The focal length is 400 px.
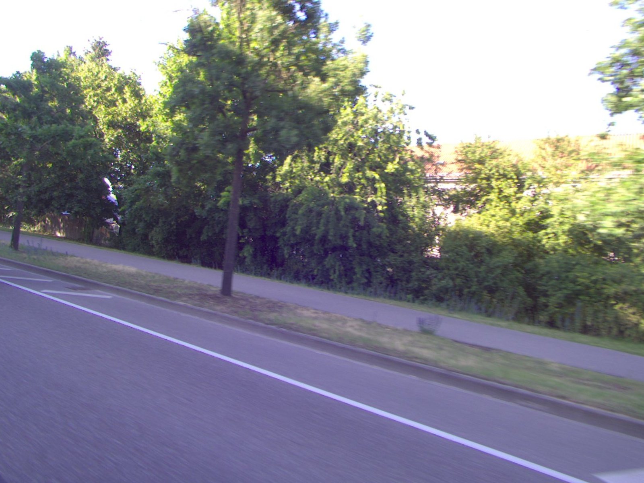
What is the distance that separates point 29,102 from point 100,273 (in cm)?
730

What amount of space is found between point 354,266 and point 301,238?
2.40m

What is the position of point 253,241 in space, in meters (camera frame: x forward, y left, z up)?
(19.92, 3.42, 0.00)

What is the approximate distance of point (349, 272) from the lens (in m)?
16.1

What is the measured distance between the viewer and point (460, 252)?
14.3 meters

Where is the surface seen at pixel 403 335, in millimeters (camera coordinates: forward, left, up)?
(8036, -1649, -1833)

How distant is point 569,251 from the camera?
602 inches

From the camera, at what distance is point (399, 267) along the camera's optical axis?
1559cm

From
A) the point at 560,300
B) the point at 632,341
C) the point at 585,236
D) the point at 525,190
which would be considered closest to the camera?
the point at 632,341

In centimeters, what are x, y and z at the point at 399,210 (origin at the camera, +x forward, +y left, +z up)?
(1693, -329, 126)

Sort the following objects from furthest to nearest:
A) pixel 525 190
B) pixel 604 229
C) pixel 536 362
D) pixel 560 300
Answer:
pixel 525 190
pixel 560 300
pixel 536 362
pixel 604 229

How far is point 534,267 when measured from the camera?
15.9m

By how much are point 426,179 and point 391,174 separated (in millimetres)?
2737

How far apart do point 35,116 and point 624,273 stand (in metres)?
19.6

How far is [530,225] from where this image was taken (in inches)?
665

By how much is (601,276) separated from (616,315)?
3.78ft

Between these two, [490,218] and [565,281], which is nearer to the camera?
[565,281]

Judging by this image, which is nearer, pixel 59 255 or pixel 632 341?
pixel 632 341

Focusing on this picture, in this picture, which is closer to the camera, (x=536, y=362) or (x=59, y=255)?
(x=536, y=362)

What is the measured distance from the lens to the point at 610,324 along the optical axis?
11.5m

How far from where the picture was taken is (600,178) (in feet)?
20.9

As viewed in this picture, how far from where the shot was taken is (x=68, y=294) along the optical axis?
8.16 m

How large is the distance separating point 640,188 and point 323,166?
41.3 ft
